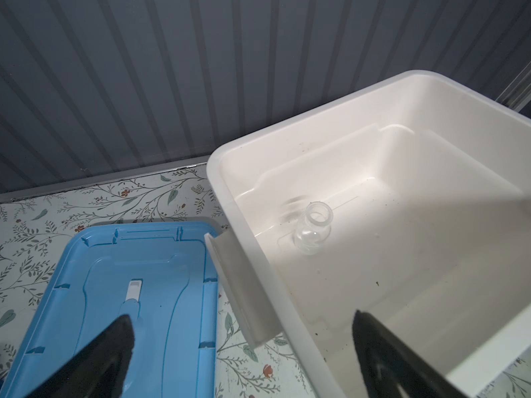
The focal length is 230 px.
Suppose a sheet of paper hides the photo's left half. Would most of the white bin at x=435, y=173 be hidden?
No
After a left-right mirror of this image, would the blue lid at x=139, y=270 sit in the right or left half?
Right
